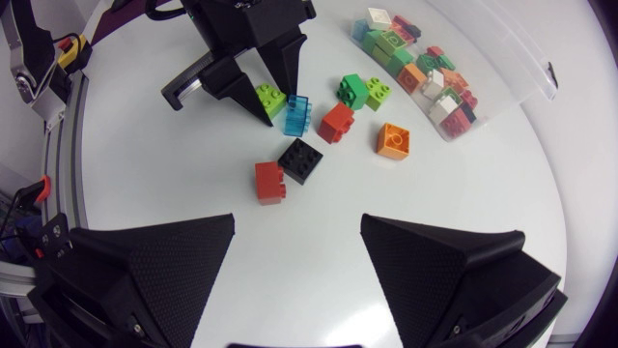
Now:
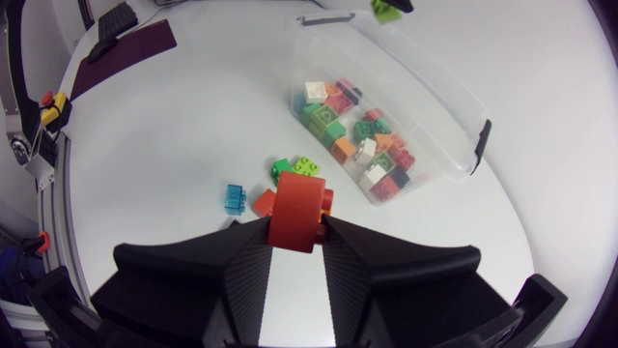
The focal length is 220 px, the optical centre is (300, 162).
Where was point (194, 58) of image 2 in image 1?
out of view
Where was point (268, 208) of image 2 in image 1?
[342, 123]
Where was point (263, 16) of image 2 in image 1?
out of view
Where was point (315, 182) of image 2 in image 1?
moved
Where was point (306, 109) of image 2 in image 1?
[370, 33]
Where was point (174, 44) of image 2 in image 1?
out of view
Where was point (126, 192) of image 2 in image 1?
[153, 118]
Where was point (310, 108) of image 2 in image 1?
[375, 32]
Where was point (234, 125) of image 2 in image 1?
hidden
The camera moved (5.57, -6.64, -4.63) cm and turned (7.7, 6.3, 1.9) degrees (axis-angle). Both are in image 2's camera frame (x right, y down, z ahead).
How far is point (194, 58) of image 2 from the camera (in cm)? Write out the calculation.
In image 1: out of view, so can't triangulate
Depth ≈ 43.2 cm
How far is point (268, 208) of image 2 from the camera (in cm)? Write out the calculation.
In image 1: (342, 123)
Lens distortion: small
Corrected for the turn = (342, 123) rotated by (-7.7, -6.3, -1.9) degrees = (316, 152)
Parallax in y = 152 − 208 = -56 px
Pixels from centre = 152 − 162 = -10 px
Depth = (focal length × move down − pixels from centre × move ahead) / parallax = (220 × (-6.64) − (-10) × (-4.63)) / (-56) = (-1460.8 − 46.3) / (-56) = -1507.1 / (-56) = 26.9 cm
